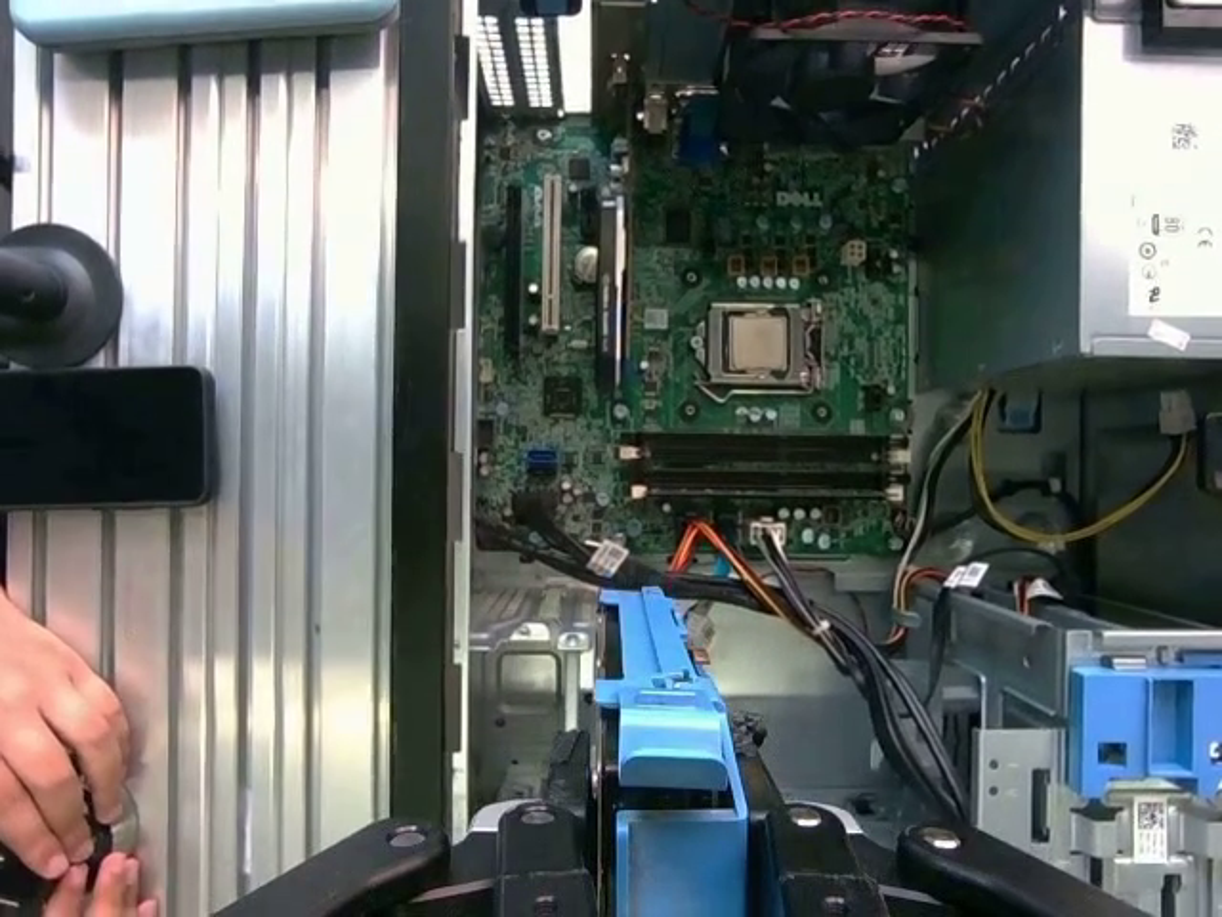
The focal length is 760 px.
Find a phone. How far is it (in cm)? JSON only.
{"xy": [90, 438], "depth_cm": 42.0}
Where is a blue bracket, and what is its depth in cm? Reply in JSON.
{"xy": [1142, 725], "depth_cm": 27.4}
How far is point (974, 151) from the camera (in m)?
0.37
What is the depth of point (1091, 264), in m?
0.29
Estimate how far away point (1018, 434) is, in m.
0.44
